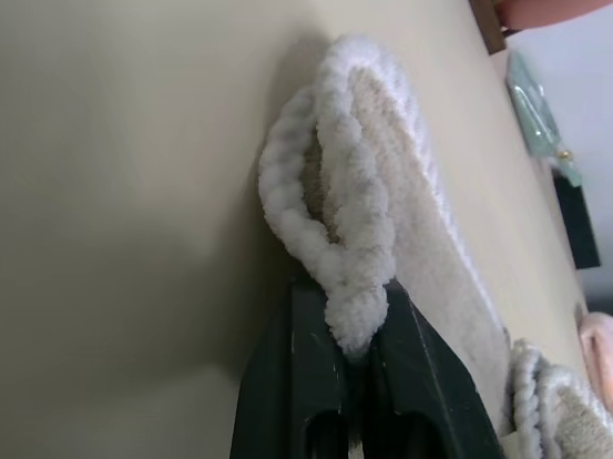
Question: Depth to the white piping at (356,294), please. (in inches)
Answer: That's 2.7 in.

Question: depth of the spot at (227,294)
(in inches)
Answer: It's about 3.2 in away.

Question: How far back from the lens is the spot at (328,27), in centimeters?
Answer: Approximately 13.9 cm.

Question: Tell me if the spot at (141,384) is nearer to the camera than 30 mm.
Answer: no

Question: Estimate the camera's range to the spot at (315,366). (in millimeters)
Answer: Somewhere near 60 mm.

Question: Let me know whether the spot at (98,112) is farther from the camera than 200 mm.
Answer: no

